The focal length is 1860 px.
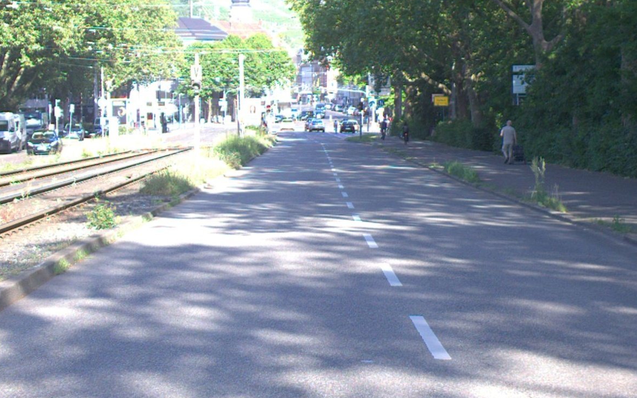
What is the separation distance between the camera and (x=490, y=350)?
13.4m

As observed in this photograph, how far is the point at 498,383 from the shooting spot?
38.1 feet

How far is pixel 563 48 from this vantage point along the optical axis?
7560 cm

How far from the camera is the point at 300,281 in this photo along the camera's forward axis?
1933cm

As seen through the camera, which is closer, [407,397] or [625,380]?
[407,397]

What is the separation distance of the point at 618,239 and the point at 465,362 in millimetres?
15294

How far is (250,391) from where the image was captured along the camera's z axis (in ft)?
36.5

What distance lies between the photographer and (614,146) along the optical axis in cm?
5475

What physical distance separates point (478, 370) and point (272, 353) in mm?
1605

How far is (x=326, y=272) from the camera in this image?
20622 mm

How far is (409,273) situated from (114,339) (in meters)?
6.98

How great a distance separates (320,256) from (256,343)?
30.9ft

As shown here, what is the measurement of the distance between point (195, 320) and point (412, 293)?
3511mm

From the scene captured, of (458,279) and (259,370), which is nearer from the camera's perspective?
(259,370)

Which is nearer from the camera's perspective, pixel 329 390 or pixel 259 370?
pixel 329 390

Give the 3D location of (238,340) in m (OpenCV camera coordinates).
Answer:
(-0.59, 1.04, 13.77)

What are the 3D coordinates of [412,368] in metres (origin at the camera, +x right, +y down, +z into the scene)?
(0.62, 1.11, 12.33)

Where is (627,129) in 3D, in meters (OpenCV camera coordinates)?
(9.05, -2.03, 54.65)

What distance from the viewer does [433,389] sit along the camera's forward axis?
11.3m

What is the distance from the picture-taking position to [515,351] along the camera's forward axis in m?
13.5

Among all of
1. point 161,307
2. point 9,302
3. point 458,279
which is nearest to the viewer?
point 9,302

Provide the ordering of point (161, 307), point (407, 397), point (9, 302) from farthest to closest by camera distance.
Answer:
point (161, 307), point (9, 302), point (407, 397)

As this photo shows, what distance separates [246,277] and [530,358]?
709cm
